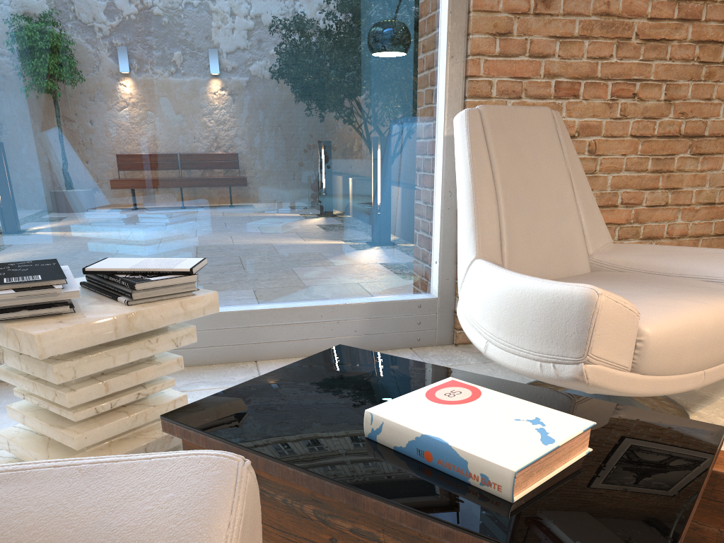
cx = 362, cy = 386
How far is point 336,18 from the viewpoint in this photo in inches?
91.7

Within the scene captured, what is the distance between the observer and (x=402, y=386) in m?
1.41

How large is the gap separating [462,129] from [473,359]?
941 mm

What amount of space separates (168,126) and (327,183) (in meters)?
0.64

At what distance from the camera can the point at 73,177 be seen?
2306 millimetres

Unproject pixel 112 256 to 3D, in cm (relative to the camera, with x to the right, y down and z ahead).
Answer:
(-99, -51, 243)

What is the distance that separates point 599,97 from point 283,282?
5.03 feet

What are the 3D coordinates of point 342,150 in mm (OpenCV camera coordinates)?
(-79, -958, 2502)

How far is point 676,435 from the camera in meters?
1.16

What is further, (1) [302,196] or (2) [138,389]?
(1) [302,196]

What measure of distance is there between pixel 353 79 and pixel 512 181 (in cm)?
79

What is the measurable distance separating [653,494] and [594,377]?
620 mm

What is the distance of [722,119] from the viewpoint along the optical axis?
108 inches

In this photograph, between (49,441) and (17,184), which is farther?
(17,184)

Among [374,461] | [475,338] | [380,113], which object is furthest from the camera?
[380,113]

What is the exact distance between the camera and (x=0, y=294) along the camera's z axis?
1329 mm

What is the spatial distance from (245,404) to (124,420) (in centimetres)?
45

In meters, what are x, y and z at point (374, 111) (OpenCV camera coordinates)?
(0.05, -1.11, 2.48)

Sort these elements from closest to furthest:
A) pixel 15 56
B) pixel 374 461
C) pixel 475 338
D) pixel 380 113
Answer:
pixel 374 461
pixel 475 338
pixel 15 56
pixel 380 113

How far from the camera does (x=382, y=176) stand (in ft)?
8.45

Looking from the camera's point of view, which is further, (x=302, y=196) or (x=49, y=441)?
(x=302, y=196)

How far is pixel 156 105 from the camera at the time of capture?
229cm

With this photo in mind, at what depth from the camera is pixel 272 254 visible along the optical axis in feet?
8.46
